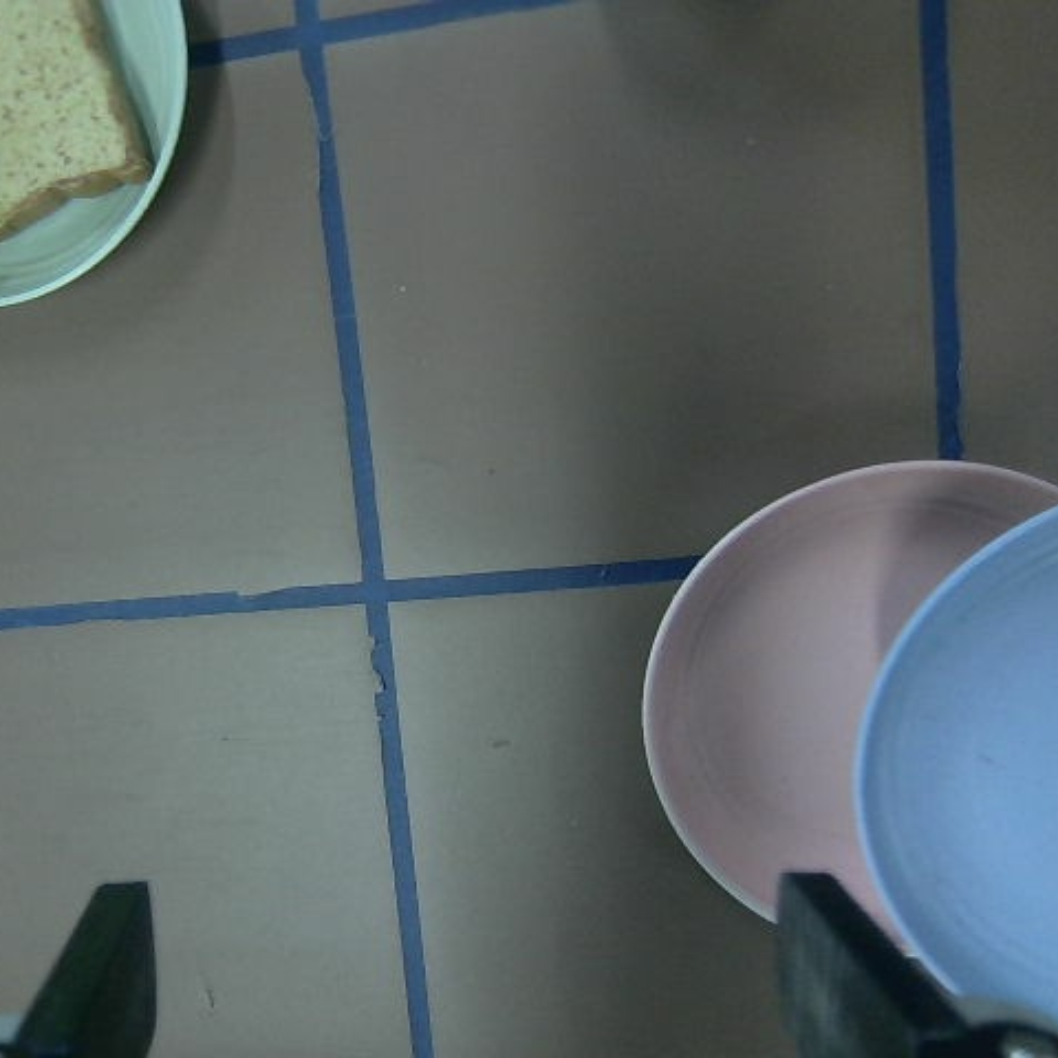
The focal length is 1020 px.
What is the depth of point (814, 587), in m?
0.42
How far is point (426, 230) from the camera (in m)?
0.44
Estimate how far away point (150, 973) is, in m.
0.15
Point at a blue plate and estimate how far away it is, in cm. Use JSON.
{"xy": [968, 748], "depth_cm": 37.4}
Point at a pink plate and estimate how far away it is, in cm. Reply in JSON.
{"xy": [776, 633], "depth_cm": 42.7}
